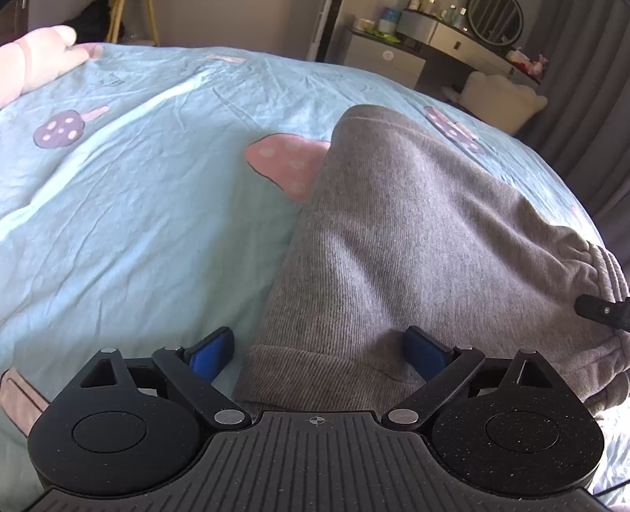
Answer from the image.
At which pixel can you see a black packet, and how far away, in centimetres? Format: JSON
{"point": null, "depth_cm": null}
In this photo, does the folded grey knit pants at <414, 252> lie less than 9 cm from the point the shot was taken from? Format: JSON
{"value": false}
